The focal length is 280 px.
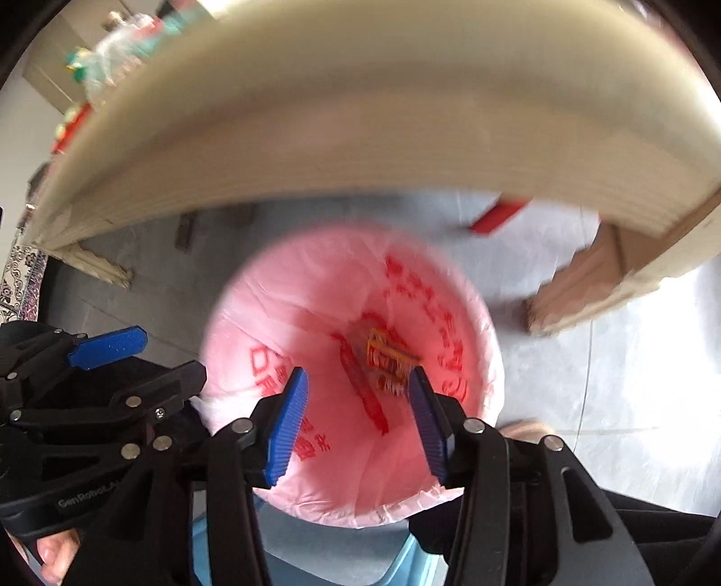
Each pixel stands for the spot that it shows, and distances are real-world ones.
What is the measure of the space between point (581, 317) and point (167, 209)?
1.505ft

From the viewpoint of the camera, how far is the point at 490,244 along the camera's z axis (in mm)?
473

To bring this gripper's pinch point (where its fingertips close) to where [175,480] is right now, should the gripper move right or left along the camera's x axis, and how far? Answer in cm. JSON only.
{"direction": "left", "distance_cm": 4.8}

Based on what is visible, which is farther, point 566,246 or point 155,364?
point 566,246

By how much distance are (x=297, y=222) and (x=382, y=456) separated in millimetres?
499

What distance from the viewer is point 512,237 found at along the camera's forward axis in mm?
465

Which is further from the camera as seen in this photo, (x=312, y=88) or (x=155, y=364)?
(x=155, y=364)

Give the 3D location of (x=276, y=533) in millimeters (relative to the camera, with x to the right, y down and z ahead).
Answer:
(-168, 477, 411)

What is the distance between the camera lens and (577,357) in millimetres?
377

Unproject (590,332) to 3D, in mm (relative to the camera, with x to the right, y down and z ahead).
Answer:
(436, 52, 378)

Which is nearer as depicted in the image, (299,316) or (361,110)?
(361,110)

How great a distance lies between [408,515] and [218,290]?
60.5 cm

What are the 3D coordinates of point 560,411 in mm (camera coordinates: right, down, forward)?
(357, 188, 362)

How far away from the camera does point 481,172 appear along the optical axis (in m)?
0.101

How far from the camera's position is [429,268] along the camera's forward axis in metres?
0.216

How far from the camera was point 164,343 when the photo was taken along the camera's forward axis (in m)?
0.613

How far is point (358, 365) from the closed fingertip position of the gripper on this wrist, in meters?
0.343

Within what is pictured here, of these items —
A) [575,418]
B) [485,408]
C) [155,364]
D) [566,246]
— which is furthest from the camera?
[566,246]

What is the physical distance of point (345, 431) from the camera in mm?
346

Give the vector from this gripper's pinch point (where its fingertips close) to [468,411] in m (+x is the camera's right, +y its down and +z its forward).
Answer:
(0.085, 0.046, 0.061)

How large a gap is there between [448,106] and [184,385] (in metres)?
0.156

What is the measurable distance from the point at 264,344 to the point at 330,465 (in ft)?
0.505

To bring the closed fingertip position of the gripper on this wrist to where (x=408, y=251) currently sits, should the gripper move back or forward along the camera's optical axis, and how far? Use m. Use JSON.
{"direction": "forward", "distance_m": 0.090}

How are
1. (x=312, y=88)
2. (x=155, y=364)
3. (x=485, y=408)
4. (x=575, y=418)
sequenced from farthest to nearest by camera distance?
(x=575, y=418)
(x=155, y=364)
(x=485, y=408)
(x=312, y=88)

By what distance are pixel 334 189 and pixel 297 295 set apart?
0.180 m

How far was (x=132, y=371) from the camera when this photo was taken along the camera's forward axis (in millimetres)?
211

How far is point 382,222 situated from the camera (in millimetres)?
540
